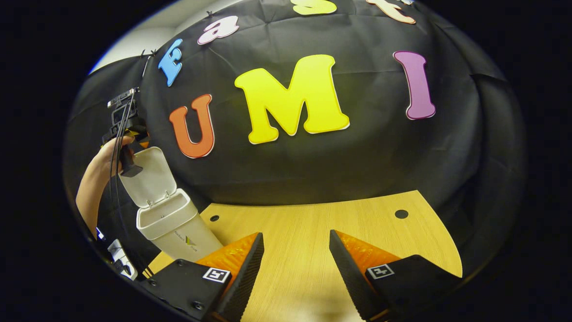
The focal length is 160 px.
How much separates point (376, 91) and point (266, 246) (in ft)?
2.253

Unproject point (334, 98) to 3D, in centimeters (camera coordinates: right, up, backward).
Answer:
(14.9, 22.2, -43.8)

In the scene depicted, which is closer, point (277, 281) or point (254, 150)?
point (277, 281)

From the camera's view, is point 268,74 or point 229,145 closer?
point 268,74

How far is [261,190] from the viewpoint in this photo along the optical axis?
26.03 inches

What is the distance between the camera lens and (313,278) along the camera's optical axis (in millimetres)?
307

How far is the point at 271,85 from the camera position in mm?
474

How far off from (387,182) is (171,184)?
80.8 cm

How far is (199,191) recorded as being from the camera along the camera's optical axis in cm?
74.8

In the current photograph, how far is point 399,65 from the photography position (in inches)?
12.61

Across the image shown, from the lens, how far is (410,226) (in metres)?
0.366

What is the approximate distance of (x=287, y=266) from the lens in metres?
0.369

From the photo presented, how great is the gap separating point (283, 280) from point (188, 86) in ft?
2.989

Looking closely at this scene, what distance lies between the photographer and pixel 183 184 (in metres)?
0.706

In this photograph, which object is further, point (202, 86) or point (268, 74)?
point (202, 86)

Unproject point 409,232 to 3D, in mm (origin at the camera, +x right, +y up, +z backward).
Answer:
(401, -268, -341)

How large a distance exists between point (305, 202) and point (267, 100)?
19.19 inches
